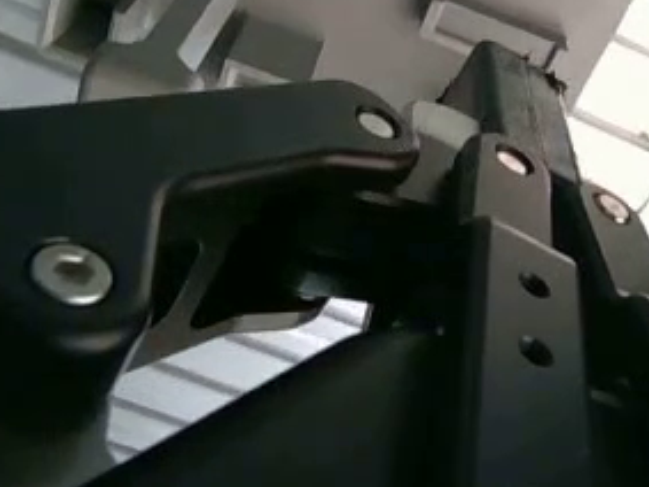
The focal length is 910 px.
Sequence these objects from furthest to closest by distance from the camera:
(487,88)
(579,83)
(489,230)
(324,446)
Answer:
(579,83) → (487,88) → (489,230) → (324,446)

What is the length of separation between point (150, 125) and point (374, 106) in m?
0.033

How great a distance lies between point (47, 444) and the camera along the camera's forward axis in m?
0.077

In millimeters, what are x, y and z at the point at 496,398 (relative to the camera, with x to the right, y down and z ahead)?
(15, 13, 78)

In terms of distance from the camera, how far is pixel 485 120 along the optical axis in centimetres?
14.2

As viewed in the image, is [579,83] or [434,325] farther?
[579,83]

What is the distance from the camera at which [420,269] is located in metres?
0.112

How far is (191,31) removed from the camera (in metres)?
0.263

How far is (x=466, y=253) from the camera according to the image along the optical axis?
3.85 inches

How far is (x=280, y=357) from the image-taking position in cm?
50.3

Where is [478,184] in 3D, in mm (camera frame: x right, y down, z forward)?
(19, -7, 112)

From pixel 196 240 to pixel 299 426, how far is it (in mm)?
29

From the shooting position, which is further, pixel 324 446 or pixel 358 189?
pixel 358 189

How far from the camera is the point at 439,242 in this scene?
0.110 metres

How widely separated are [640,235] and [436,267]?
1.43 inches

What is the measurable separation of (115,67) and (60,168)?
0.158 meters

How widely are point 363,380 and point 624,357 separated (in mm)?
35

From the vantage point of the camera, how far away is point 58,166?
0.087 metres

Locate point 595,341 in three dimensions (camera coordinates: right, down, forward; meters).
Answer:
(0.033, 0.012, 0.111)

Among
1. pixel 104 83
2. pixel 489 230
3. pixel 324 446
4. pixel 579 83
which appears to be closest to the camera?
pixel 324 446

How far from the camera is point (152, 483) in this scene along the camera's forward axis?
6.8 centimetres

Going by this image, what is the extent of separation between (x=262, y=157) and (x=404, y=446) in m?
0.036

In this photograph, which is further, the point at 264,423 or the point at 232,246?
the point at 232,246
